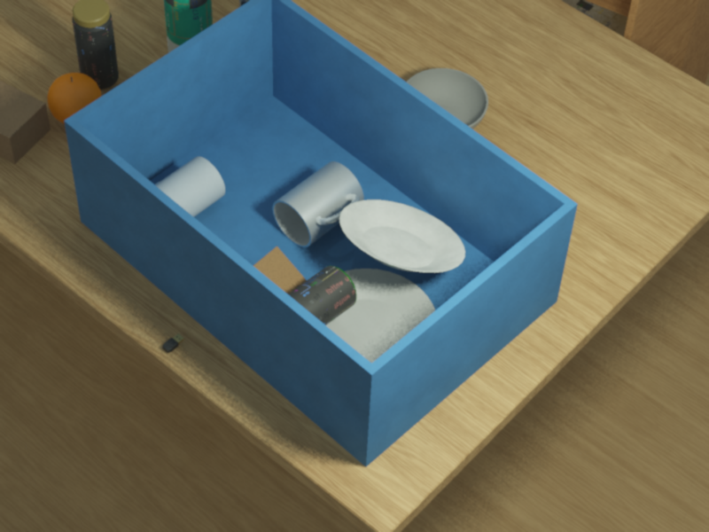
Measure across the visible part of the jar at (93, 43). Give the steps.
Physical size ≈ 6.0 cm
Endpoints: (76, 46), (115, 41)
Size in the image = √((115 - 76)² + (46 - 41)²) = 39 px
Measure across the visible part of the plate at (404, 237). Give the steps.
Physical size ≈ 18.5 cm
Endpoints: (340, 216), (463, 257)
Size in the image = √((463 - 340)² + (257 - 216)²) = 130 px
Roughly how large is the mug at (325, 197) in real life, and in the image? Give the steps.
Physical size ≈ 13.7 cm
Endpoints: (282, 231), (354, 176)
Size in the image = √((354 - 282)² + (231 - 176)²) = 91 px
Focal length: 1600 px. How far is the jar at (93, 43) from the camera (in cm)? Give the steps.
Distance = focal length · physical size / size in the image = 1600 · 6.0 / 39 = 246.2 cm
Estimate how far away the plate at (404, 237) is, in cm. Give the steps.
Distance = focal length · physical size / size in the image = 1600 · 18.5 / 130 = 227.7 cm
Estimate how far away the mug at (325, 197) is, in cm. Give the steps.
Distance = focal length · physical size / size in the image = 1600 · 13.7 / 91 = 240.9 cm
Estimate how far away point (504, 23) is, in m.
2.71
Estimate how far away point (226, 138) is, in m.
2.52
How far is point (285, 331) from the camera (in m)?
2.10
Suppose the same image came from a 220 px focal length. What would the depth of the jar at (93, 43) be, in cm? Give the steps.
Distance = focal length · physical size / size in the image = 220 · 6.0 / 39 = 33.8 cm
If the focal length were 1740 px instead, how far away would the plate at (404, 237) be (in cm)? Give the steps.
Distance = focal length · physical size / size in the image = 1740 · 18.5 / 130 = 247.6 cm
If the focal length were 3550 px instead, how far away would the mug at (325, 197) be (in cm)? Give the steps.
Distance = focal length · physical size / size in the image = 3550 · 13.7 / 91 = 534.5 cm
